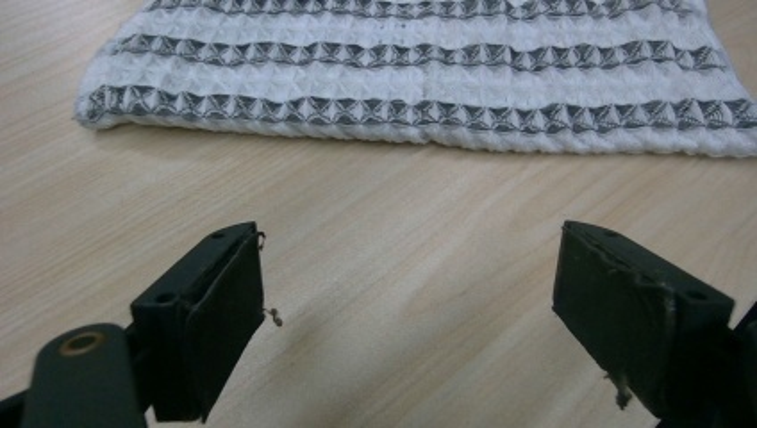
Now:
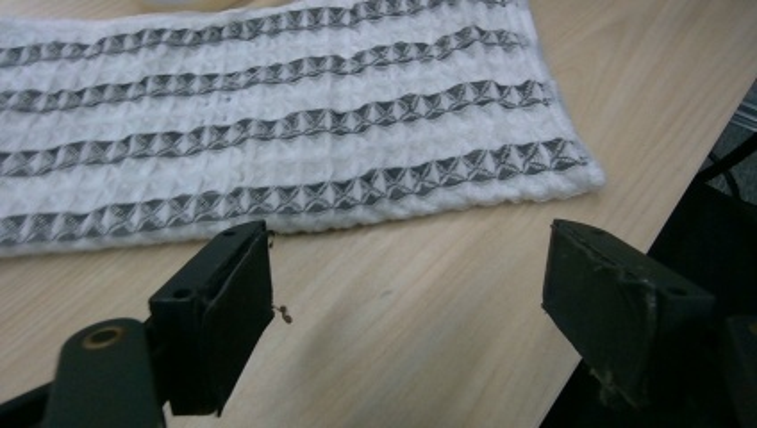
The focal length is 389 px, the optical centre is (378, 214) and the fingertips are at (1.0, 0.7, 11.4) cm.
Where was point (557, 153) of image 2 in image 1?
[739, 113]
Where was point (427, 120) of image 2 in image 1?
[602, 69]
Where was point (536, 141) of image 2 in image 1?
[718, 100]
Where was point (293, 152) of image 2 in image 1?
[474, 78]
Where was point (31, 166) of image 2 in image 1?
[223, 57]
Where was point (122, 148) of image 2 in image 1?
[306, 54]
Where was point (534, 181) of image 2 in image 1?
[713, 135]
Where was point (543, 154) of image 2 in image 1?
[725, 112]
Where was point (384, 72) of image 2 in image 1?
[555, 22]
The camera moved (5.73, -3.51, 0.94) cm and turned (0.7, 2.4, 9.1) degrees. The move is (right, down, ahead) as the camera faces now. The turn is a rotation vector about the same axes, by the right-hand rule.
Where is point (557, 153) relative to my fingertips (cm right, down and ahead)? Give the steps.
In image 1: (739, 113)
Lens distortion: small
With the camera's turn undone = (739, 113) rotated by (-0.7, -2.4, -9.1) degrees = (690, 69)
Disparity in x = 690 - 557 = 133 px
Pixels from centre = 690 - 378 = 312 px
Depth = (focal length * move right - pixels from centre * move ahead) / disparity = (389 * 5.73 - 312 * 0.94) / 133 = (2228.97 - 293.28) / 133 = 1935.69 / 133 = 14.6 cm
Right of the camera = (x - centre x) * depth / focal length = (557 - 378) * 14.6 / 389 = 6.7 cm
Down from the camera = (y - centre y) * depth / focal length = (153 - 214) * 14.6 / 389 = -2.3 cm
From the fingertips = (right, down, depth) - fingertips = (6.7, -2.3, 14.6) - (1.0, 0.7, 11.4) = (5.7, -3.0, 3.2) cm
Between the fingers? no
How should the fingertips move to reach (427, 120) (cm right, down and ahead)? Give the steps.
In image 1: (602, 69)
Lens distortion: small
With the camera's turn undone = (602, 69) rotated by (-0.7, -2.4, -9.1) degrees = (555, 46)
Disparity in x = 555 - 427 = 128 px
Pixels from centre = 555 - 378 = 177 px
Depth = (focal length * move right - pixels from centre * move ahead) / disparity = (389 * 5.73 - 177 * 0.94) / 128 = (2228.97 - 166.38) / 128 = 2062.59 / 128 = 16.1 cm
Right of the camera = (x - centre x) * depth / focal length = (427 - 378) * 16.1 / 389 = 2.0 cm
Down from the camera = (y - centre y) * depth / focal length = (120 - 214) * 16.1 / 389 = -3.9 cm
From the fingertips = (right, down, depth) - fingertips = (2.0, -3.9, 16.1) - (1.0, 0.7, 11.4) = (1.0, -4.6, 4.7) cm
Between the fingers? no
